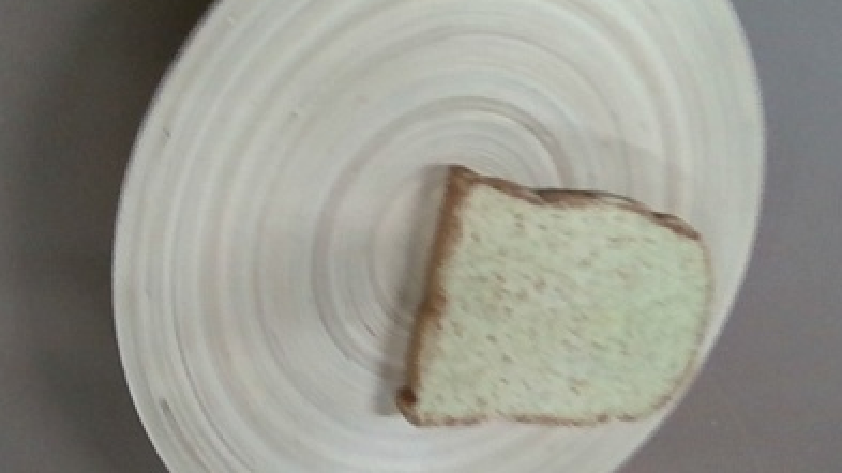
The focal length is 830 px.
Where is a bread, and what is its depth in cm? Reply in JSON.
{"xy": [566, 304], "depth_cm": 39.0}
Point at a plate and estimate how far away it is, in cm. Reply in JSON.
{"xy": [504, 20], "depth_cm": 33.6}
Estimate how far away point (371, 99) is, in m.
0.332
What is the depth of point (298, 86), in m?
0.310
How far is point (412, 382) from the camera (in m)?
0.388
